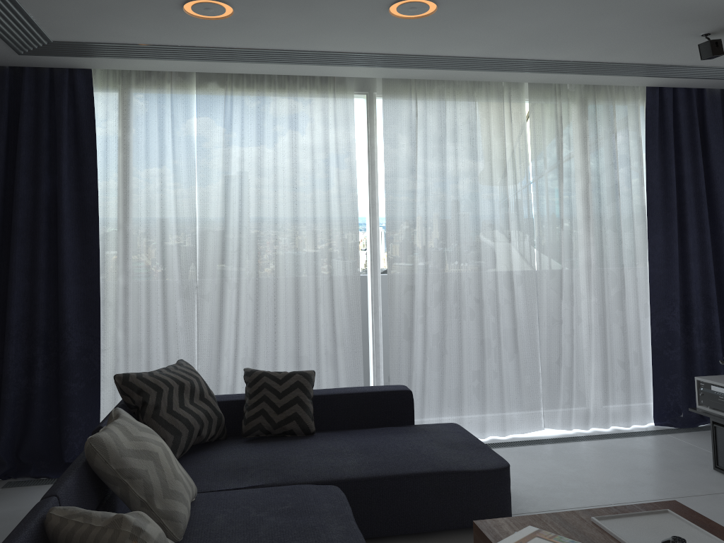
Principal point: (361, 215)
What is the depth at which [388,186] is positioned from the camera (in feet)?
14.5

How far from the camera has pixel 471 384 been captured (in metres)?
4.43

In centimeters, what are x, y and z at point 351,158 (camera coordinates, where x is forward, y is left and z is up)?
(442, 7, 40)

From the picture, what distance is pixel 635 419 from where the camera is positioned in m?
4.63

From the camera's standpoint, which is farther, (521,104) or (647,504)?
(521,104)

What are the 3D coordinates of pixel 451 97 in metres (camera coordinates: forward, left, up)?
(4.55, -0.65, 0.86)

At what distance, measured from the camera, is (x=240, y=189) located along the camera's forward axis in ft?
14.0

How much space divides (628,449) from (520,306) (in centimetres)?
115

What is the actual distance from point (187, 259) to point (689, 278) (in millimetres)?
3707

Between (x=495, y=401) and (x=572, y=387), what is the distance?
585 millimetres

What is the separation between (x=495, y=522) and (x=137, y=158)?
317 cm

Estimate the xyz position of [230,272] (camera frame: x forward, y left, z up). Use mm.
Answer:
(4242, 891, -386)

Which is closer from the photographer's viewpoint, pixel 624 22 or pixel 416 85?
pixel 624 22

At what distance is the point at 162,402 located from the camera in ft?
10.0

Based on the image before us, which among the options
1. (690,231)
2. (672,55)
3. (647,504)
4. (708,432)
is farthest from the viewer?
(690,231)

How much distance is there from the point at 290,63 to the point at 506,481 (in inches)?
108

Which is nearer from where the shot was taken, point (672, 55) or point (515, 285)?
point (672, 55)

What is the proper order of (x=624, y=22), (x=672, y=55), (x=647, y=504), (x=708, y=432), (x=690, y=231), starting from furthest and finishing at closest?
(x=690, y=231), (x=708, y=432), (x=672, y=55), (x=624, y=22), (x=647, y=504)

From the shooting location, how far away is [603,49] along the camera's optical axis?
12.8 ft

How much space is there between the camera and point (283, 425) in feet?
11.0

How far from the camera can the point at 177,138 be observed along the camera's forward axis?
4.23 m

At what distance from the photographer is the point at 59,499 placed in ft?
5.96

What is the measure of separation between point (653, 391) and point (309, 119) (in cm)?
325
